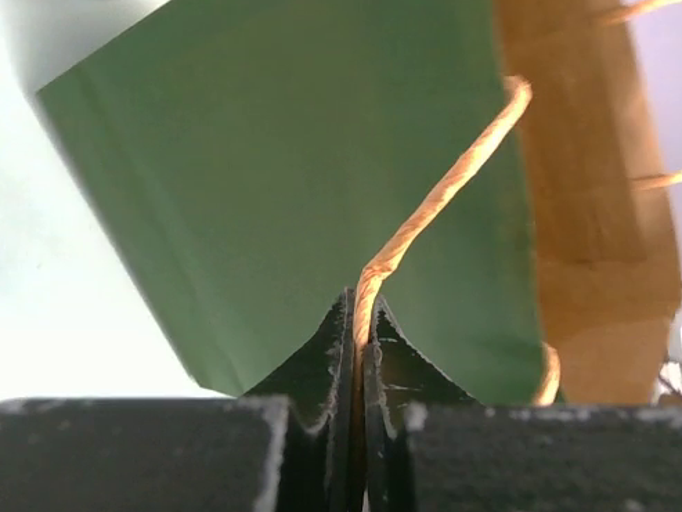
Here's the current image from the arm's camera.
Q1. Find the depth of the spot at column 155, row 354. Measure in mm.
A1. 356 mm

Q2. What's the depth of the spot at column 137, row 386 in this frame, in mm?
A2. 348 mm

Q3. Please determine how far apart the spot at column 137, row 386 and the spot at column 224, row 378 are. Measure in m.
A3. 0.059 m

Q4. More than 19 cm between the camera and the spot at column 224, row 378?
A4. Yes

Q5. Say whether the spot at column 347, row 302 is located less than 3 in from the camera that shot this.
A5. No

